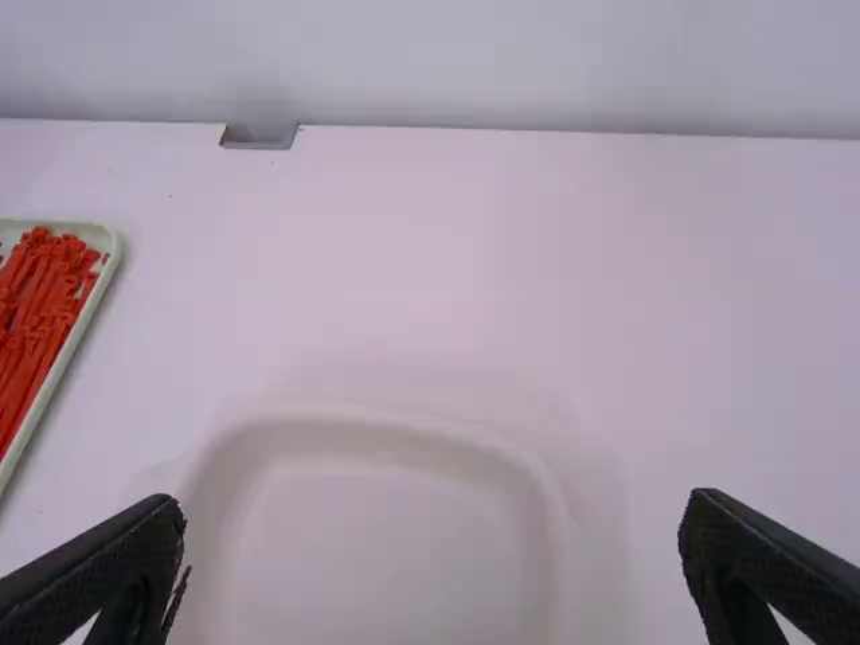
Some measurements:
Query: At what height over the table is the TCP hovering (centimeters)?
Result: I'd estimate 19.1 cm.
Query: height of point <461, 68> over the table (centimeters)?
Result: Its height is 3.9 cm.
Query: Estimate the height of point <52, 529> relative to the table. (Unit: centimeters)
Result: Its height is 0.0 cm.
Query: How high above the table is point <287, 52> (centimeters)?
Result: Its height is 5.2 cm.
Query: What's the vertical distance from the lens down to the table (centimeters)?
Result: The camera is at 29.0 cm.
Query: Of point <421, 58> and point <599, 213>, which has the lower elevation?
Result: It's point <599, 213>.
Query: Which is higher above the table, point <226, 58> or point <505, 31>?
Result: It's point <505, 31>.
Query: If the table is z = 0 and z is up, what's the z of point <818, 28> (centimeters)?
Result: Its height is 7.3 cm.
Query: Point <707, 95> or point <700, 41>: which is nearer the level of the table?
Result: It's point <707, 95>.
